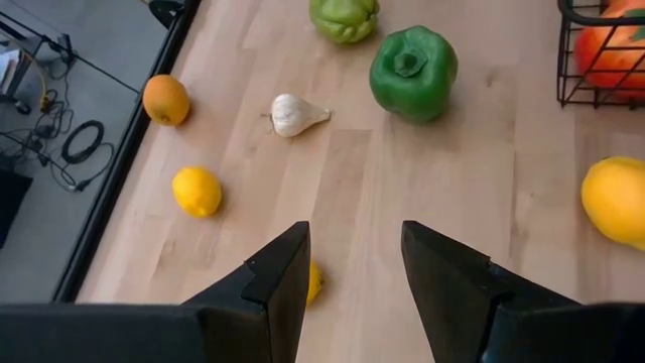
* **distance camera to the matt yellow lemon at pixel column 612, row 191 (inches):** 9.1
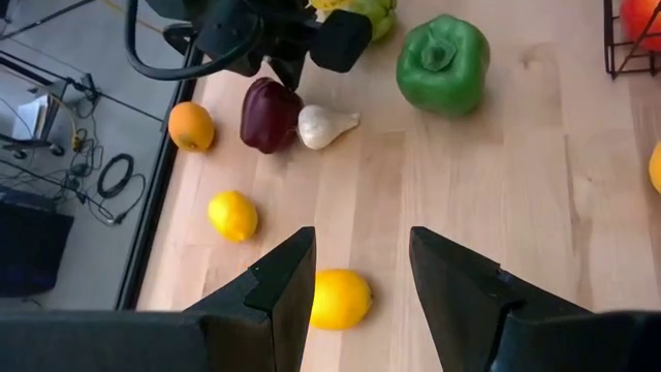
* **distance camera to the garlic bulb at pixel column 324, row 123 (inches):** 14.3
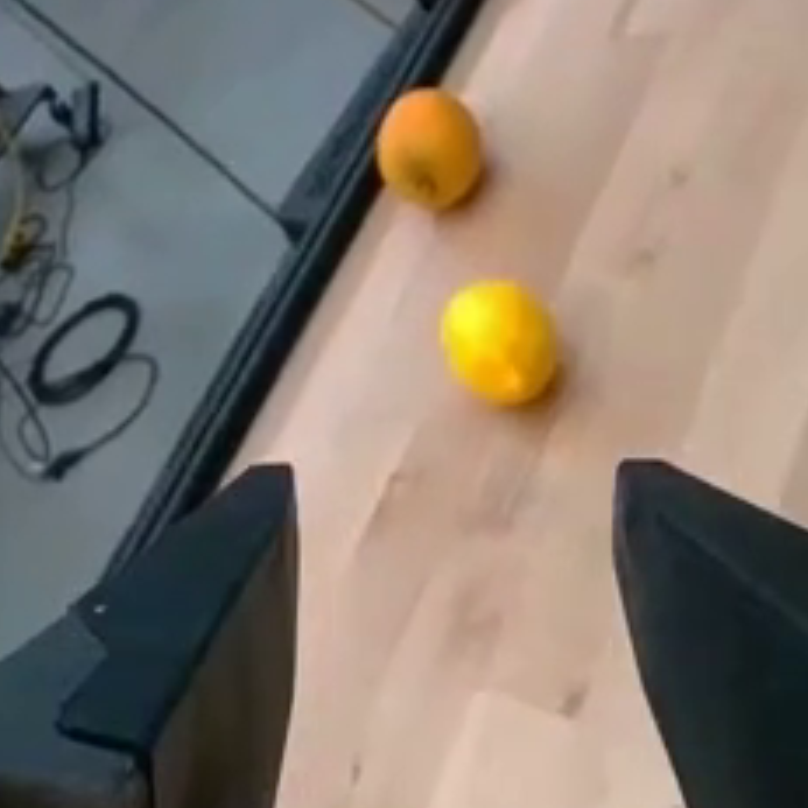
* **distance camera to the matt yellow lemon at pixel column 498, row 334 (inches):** 20.1
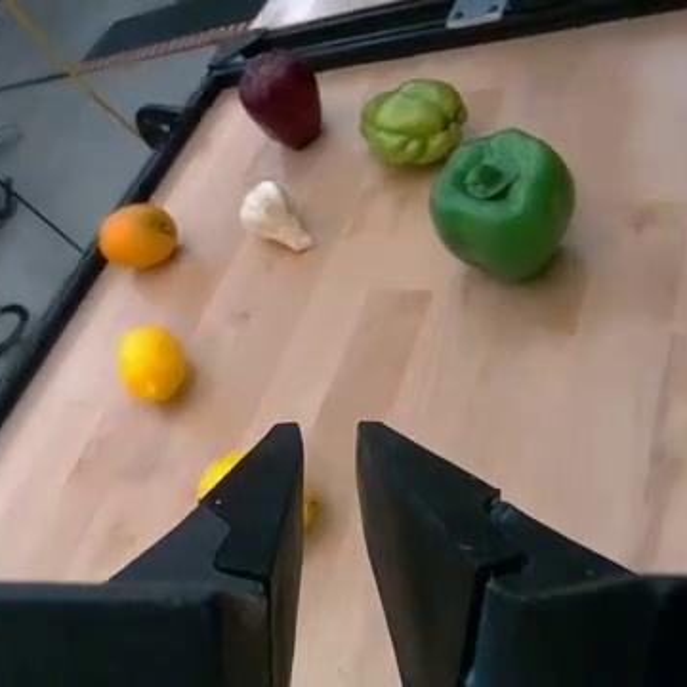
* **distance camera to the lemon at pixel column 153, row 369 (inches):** 17.8
